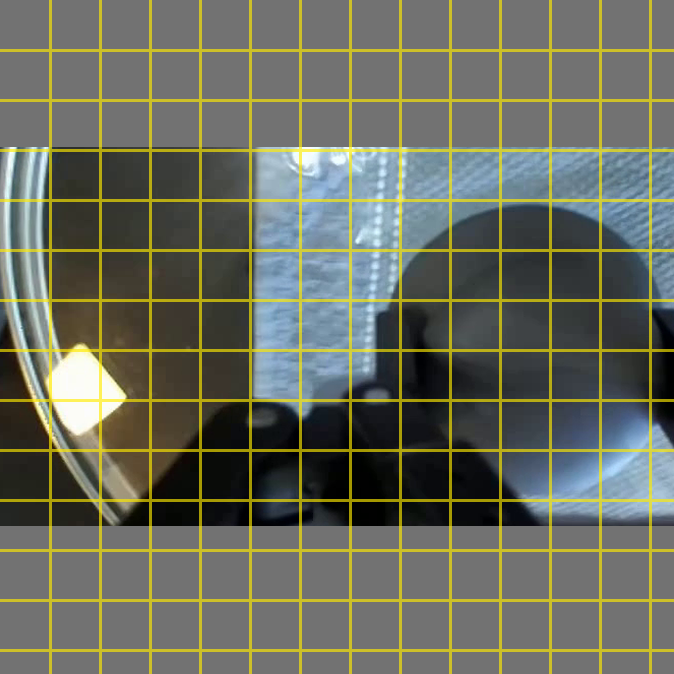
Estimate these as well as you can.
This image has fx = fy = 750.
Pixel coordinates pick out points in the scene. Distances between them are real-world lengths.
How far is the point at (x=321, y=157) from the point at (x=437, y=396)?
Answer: 212 mm
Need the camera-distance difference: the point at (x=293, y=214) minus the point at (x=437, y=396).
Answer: 203 mm
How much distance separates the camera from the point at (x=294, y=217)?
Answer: 348 mm
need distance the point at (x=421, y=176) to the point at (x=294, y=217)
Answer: 62 mm
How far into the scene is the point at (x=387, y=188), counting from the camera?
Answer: 337 mm
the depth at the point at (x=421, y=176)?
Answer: 333 mm
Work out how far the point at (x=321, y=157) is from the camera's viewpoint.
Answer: 334 mm
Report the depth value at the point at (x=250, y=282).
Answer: 370 mm
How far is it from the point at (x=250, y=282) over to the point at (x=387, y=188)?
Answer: 84 mm
